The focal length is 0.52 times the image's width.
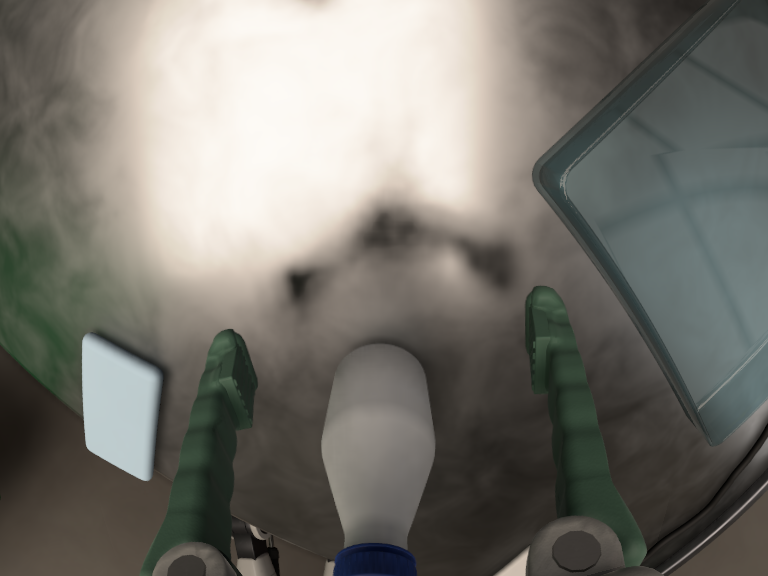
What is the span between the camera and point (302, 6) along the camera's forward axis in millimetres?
165

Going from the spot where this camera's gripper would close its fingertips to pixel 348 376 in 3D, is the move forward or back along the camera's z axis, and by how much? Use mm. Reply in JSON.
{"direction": "forward", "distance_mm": 28}

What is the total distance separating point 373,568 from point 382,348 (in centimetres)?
12.8

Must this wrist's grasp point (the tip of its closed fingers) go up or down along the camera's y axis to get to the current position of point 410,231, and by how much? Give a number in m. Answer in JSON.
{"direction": "up", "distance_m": 0.053}

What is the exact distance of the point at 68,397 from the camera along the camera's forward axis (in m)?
0.26

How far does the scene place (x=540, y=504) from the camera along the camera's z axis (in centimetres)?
28.8

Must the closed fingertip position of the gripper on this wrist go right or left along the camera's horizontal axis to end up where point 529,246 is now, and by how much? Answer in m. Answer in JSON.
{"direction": "right", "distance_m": 0.081}

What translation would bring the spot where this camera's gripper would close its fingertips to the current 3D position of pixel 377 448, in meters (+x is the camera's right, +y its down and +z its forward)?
(-0.003, 0.043, -0.021)

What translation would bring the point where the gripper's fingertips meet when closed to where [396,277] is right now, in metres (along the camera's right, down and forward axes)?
(0.006, -0.029, 0.042)

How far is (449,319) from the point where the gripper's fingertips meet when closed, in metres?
0.06

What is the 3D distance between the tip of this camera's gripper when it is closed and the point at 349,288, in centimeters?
5.4

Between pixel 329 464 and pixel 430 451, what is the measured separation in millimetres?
46

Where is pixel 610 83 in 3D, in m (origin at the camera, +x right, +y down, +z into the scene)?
(0.126, -0.114, 0.176)

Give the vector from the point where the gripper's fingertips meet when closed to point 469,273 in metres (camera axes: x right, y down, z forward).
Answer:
(0.047, -0.031, 0.041)

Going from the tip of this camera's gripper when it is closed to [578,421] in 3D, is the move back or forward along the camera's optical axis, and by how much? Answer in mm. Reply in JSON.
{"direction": "back", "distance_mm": 84}

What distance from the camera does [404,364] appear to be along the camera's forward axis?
212 millimetres

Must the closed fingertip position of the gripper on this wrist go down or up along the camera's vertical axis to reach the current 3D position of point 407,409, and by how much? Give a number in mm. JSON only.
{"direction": "down", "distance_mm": 32}

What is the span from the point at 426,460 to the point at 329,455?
4.3 cm

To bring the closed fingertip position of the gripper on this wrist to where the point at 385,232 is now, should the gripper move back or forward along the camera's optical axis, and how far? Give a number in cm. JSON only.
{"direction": "forward", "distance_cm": 3.3}

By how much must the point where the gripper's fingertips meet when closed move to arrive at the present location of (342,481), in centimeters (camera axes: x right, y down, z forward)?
(-1.7, 5.6, -2.7)
